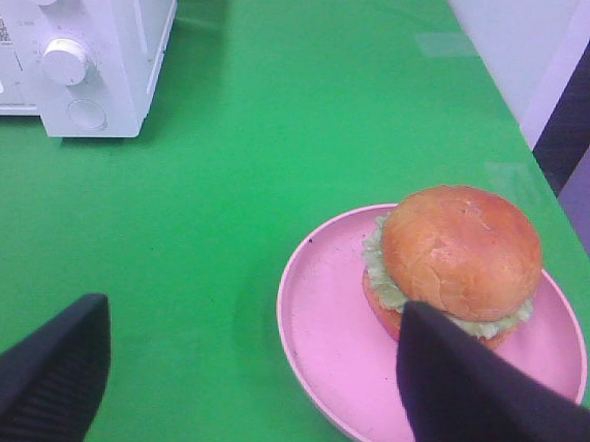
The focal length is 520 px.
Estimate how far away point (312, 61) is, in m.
0.638
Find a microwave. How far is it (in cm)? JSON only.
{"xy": [63, 46], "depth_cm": 43.4}
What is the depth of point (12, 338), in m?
0.386
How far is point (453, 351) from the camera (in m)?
0.096
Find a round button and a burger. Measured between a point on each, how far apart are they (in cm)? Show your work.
Round button: at (86, 114), depth ~ 49.6 cm
Burger: at (458, 249), depth ~ 31.9 cm
Offset in the image plane ~ 30.9 cm
Depth offset = 49.6 - 31.9 = 17.7 cm
Total distance = sqrt(offset in the image plane**2 + depth offset**2) = sqrt(30.9**2 + 17.7**2) = 35.6 cm
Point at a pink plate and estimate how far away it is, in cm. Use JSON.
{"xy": [340, 352], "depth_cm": 37.2}
